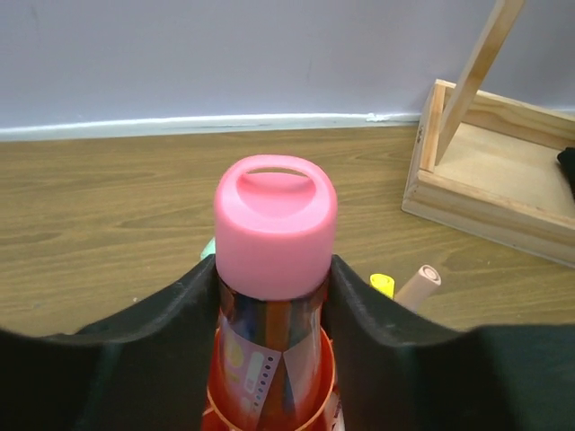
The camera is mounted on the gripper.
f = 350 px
(1) What's the distance from my viewpoint to the surface at (158, 130) (mm)?
Solution: 459mm.
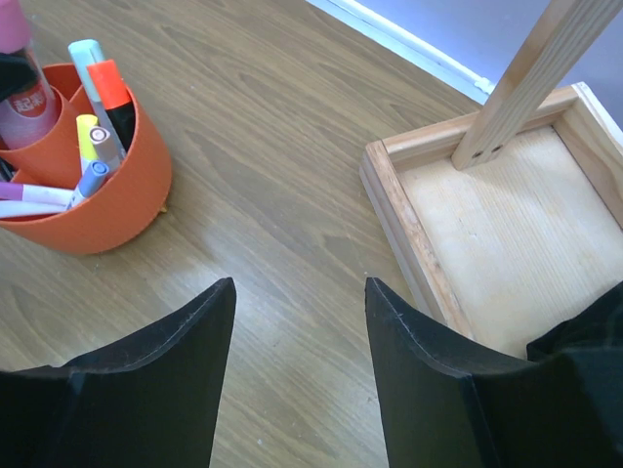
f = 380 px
(2) What's the distance from my viewpoint to the surface at (195, 95) (mm)?
Solution: 429mm.
